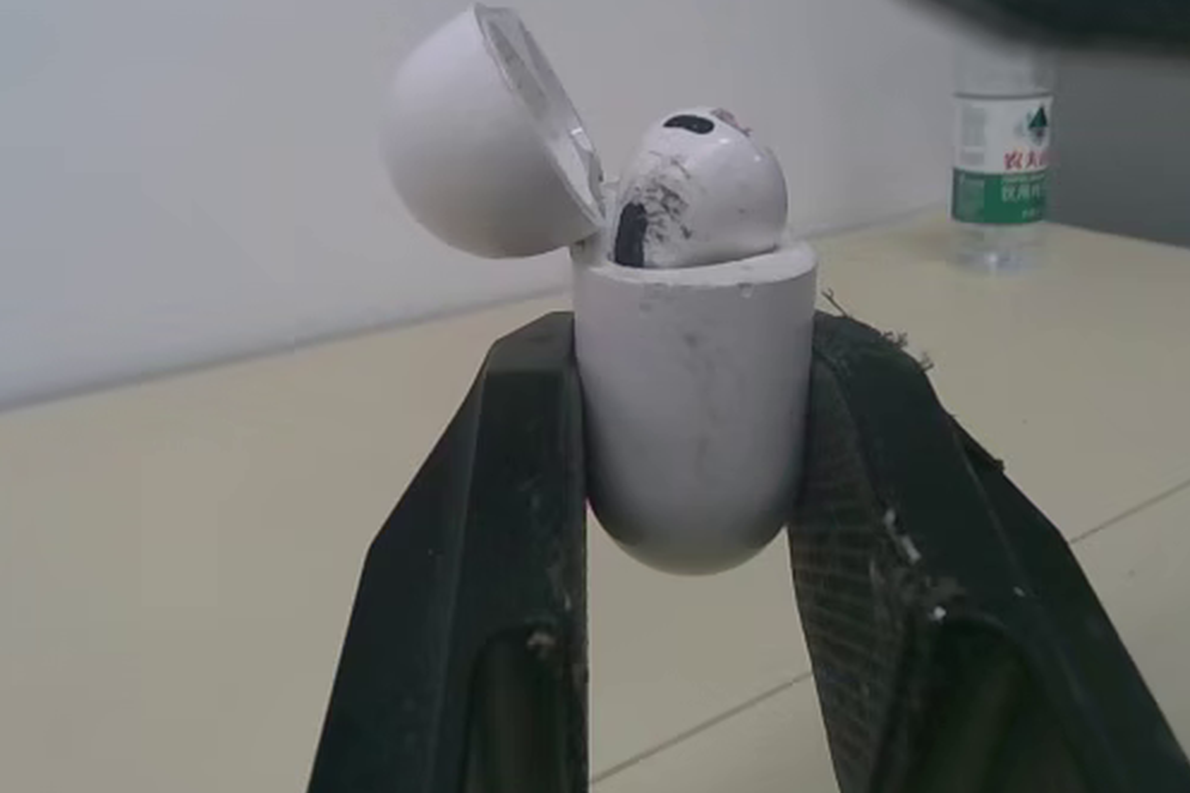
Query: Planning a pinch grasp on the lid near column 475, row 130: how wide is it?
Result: 1.6cm
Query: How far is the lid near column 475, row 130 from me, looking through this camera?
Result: 7.2cm
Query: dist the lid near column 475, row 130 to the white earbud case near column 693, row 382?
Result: 2.6cm
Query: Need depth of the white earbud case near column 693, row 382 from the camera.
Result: 7.4cm
